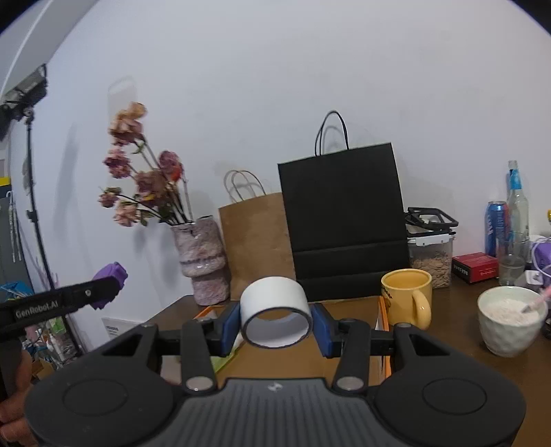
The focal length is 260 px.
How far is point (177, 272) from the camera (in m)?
0.864
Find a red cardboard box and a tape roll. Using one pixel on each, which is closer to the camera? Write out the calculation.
Red cardboard box: pixel (473, 267), depth ≈ 44.1 cm
Tape roll: pixel (268, 294), depth ≈ 13.4 cm
Compare the depths: 13.4 < 44.1
Answer: tape roll
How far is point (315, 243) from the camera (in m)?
0.554
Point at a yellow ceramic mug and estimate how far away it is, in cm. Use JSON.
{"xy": [400, 291], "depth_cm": 38.5}
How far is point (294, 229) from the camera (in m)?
0.565
